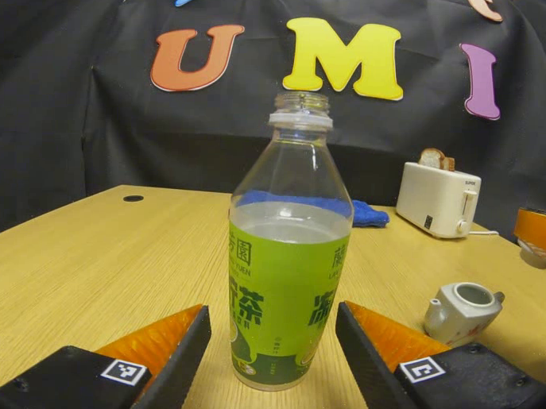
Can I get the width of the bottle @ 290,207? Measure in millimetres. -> 53 millimetres
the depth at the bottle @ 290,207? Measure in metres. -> 0.103 metres
